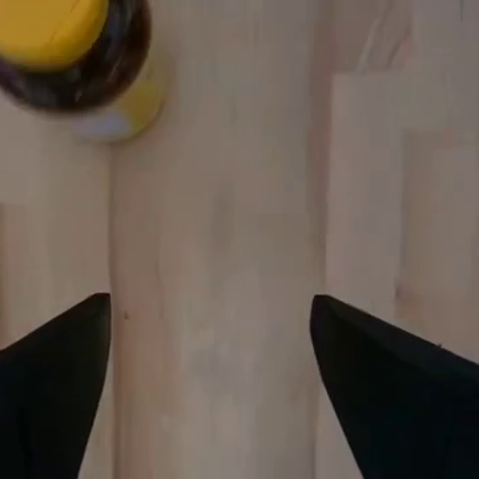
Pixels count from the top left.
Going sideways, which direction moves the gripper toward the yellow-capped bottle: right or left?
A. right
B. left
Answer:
B
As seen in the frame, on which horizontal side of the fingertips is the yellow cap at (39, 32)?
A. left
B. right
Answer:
A
